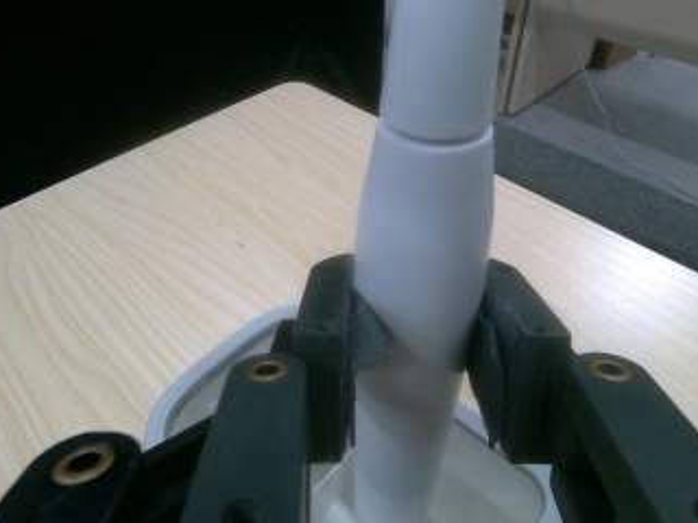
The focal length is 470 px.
Prompt: For this photo, is the white toothbrush handle at column 426, row 251 or the spot at column 518, row 44 closer to the camera? Reply in plain English.
Response: The white toothbrush handle at column 426, row 251, it seems.

Prompt: For the log: distance between the spot at column 57, row 430 and the white toothbrush handle at column 426, row 251, in mm? Reply in plain English.
Response: Around 274 mm, point to point.

Prompt: Check: the spot at column 531, row 408 nearer than 100 mm to camera? Yes or no?
Response: Yes.

Prompt: What's the distance to the spot at column 94, row 77 from the camera position, in mm? Reply in plain English.
Response: I'd say 717 mm.

Prompt: i need the depth for the spot at column 555, row 179
I need it in mm. Reply in plain English.
Response: I'd say 1584 mm.

Prompt: I want the one farther from the camera, the spot at column 57, row 430 or the spot at column 579, row 140. Reply in plain English.
Response: The spot at column 579, row 140, I'd say.

